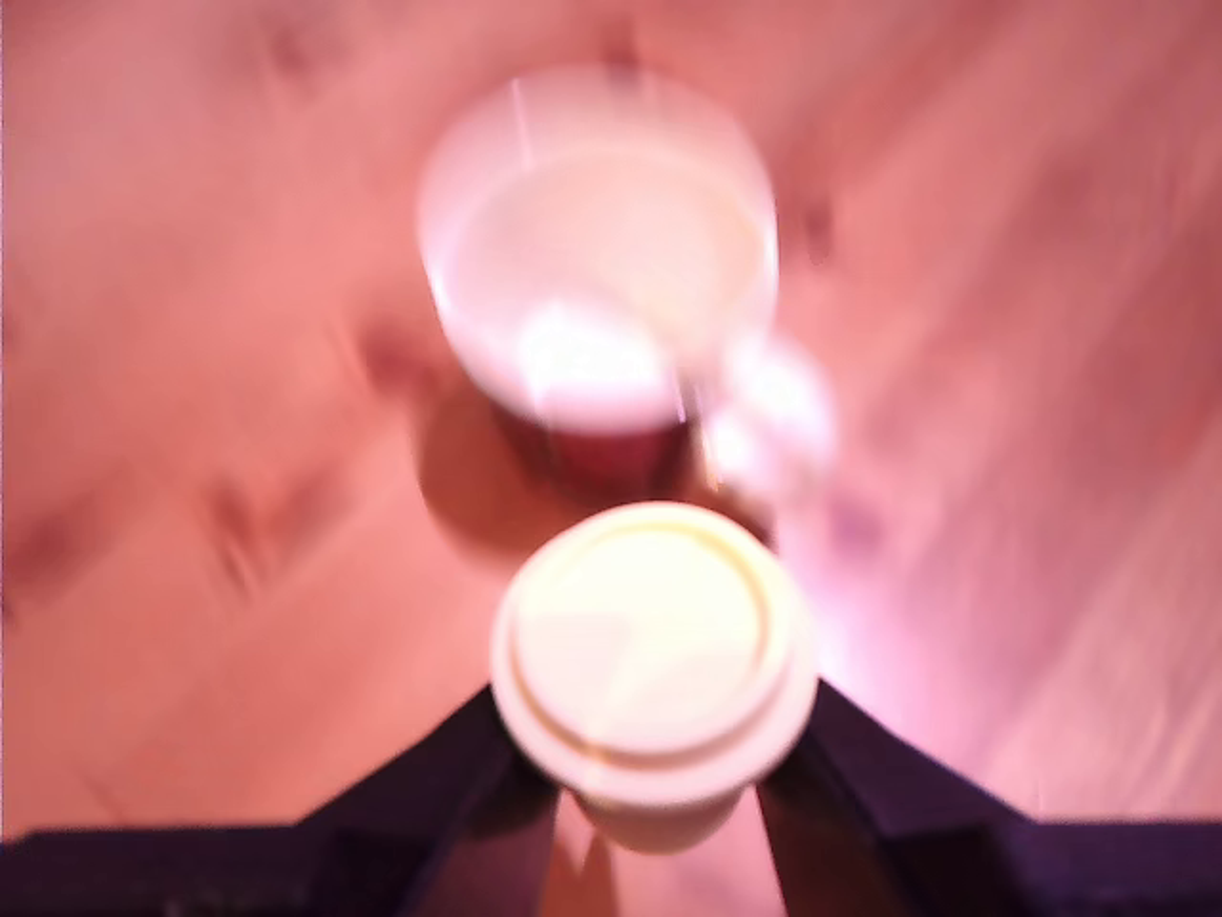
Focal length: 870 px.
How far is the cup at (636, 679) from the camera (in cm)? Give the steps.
True span ≈ 3.1 cm
Endpoints: (545, 772), (766, 550)
Span in pixels = √((766 − 545)² + (772 − 550)²) = 313 px
Distance from the camera = focal length × true span ÷ span in pixels = 870 × 3.1 ÷ 313 = 8.6 cm
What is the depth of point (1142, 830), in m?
0.056
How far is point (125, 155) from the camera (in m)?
0.320
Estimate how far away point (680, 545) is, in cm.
9.1
